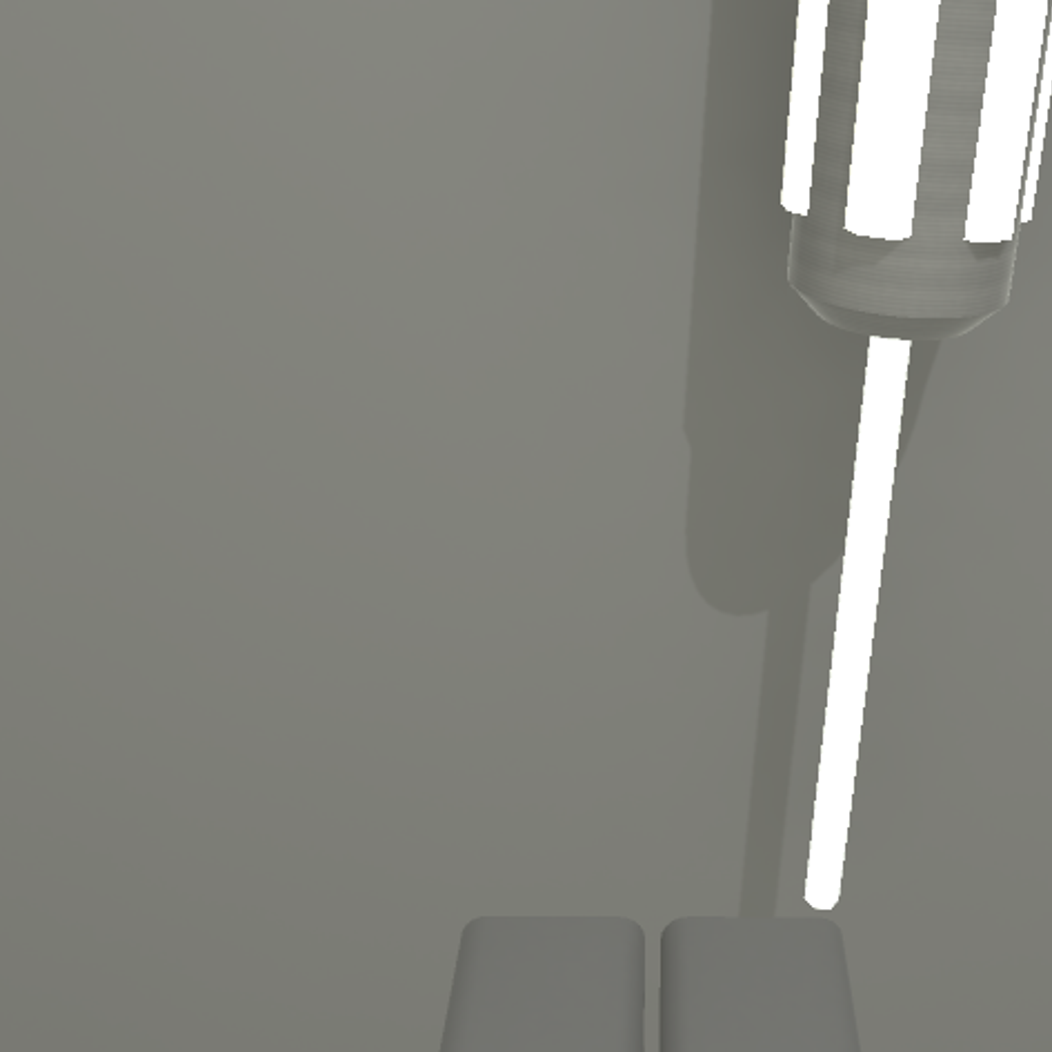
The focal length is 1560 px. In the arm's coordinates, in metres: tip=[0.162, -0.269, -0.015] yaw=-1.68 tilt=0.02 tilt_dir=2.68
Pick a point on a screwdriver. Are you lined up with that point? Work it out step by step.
Screwdriver: pixel (901, 252)
Where the gripper would land: (662, 531)
Gap right in the picture ≈ 0.020 m
Gap up in the picture ≈ 0.037 m
Picture right, in the arm's axes = (cos(yaw), sin(yaw)) = (cos(-1.68), sin(-1.68)) = (-0.109, -0.994)
Picture up, in the arm's axes = (-sin(yaw), cos(yaw)) = (0.994, -0.109)
Move = gap right * picture right + gap up * picture up = 0.020 * (-0.109, -0.994) + 0.037 * (0.994, -0.109) = (0.035, -0.024) m
Target = tip + move = (0.162, -0.269) + (0.035, -0.024) = (0.197, -0.293) m
Distance to move = sqrt(0.035^2 + (-0.024)^2) = 0.042 m
Lined up (within 0.02 m)? 0.042 >= 0.02, so no
